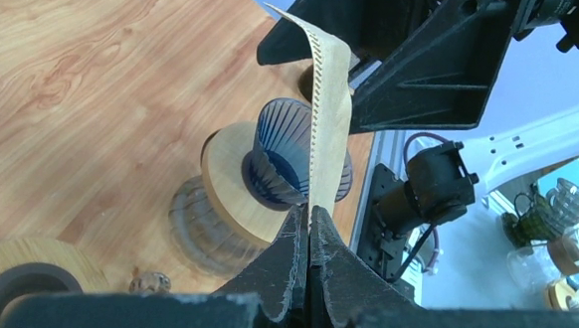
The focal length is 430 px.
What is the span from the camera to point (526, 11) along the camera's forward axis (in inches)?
7.65

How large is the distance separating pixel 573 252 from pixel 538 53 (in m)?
0.355

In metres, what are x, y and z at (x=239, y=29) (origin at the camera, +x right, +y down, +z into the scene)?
(-0.074, -0.201, 0.647)

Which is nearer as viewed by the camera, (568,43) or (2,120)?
(568,43)

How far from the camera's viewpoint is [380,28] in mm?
274

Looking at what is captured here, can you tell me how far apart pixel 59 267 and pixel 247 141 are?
0.169 m

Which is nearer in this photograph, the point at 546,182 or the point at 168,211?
the point at 168,211

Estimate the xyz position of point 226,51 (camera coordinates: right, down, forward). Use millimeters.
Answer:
(-87, -157, 602)

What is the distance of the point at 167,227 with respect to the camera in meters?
0.409

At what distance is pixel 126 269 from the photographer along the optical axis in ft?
1.202

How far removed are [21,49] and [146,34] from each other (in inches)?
5.70

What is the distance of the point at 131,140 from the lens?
435 millimetres

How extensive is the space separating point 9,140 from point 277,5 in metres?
0.532

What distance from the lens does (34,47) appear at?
42.1cm

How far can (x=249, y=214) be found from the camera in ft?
1.091

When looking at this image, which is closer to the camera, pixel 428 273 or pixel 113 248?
pixel 113 248

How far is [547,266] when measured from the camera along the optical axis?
29.57 inches

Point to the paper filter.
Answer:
(330, 104)
